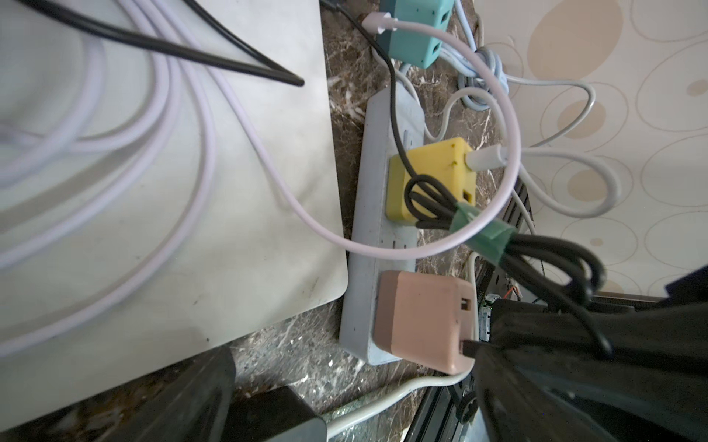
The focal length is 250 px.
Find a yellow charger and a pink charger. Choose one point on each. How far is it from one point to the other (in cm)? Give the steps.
Yellow charger: at (442, 161), depth ≈ 13.4 cm
Pink charger: at (421, 321), depth ≈ 12.5 cm
Gap across the image ≈ 7.9 cm
Depth gap = 13.4 - 12.5 = 0.9 cm
Distance = sqrt(gap across the image^2 + depth gap^2) = sqrt(7.9^2 + 0.9^2) = 8.0 cm
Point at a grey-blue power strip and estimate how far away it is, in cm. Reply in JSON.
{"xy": [378, 230], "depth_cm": 15.6}
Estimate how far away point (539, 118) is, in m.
0.436
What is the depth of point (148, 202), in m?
0.090
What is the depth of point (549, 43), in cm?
38.6
